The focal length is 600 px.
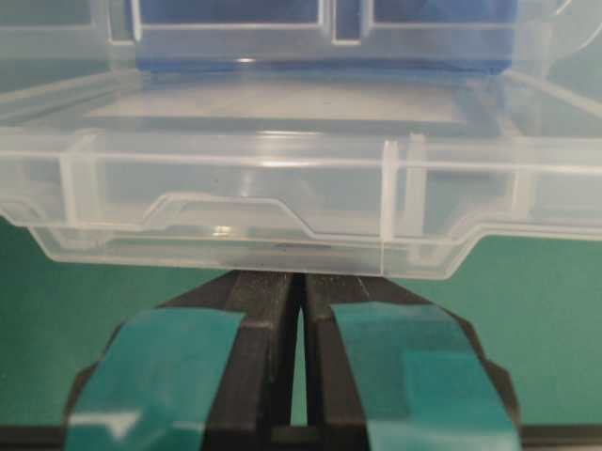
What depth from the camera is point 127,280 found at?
1.020ft

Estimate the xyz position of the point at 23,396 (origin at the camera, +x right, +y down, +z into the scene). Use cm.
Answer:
(-15.2, 10.1, 34.1)

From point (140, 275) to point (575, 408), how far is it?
0.750 ft

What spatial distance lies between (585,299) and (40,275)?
27.4 centimetres

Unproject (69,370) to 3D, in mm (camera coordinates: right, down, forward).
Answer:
(-123, 83, 331)

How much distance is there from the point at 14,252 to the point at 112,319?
0.206 ft

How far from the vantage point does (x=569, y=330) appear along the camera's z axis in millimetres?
285

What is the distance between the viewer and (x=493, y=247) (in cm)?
27.9

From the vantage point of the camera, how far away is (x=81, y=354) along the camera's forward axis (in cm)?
32.7

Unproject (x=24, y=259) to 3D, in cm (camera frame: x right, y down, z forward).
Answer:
(-14.1, 2.0, 31.6)

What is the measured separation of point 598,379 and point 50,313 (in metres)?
0.283

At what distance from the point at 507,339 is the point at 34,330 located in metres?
0.249

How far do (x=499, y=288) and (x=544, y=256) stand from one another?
0.025m

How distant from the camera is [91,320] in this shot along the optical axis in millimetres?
321

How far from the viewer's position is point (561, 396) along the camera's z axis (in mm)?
295

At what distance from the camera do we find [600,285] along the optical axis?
10.92 inches

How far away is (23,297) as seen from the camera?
323 millimetres

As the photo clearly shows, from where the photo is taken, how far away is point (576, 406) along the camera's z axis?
0.968ft
